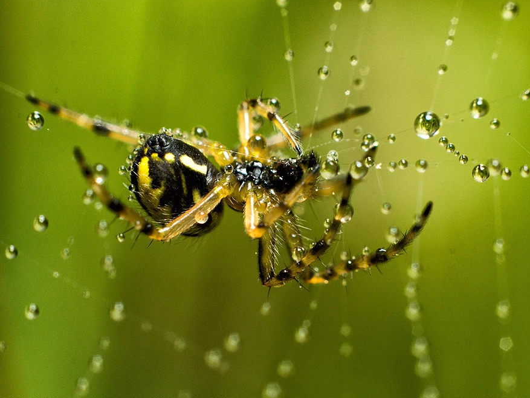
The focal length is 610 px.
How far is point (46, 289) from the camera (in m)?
0.038
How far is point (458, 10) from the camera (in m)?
0.039
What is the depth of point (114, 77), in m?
0.039
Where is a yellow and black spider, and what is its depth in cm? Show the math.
Position in the image: (233, 183)
Opposite edges: (26, 97), (416, 233)
Size in the image = sqrt((416 - 26)^2 + (233 - 97)^2) = 413 px
Real size: about 2.1 cm
Distance = focal length * real size / size in the image = 610 * 2.1 / 413 = 3.1 cm
